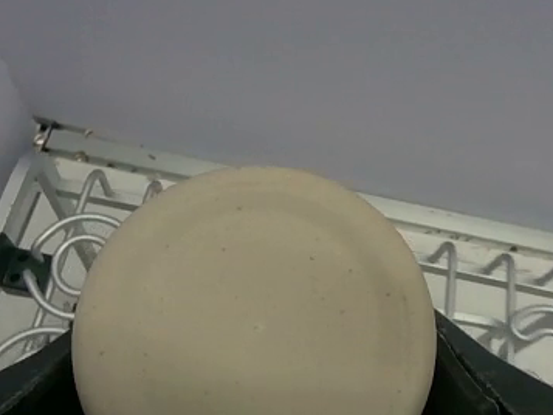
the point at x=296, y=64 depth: 0.465 m
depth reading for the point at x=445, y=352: 0.113 m
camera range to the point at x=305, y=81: 0.478 m
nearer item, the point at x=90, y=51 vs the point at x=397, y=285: the point at x=397, y=285
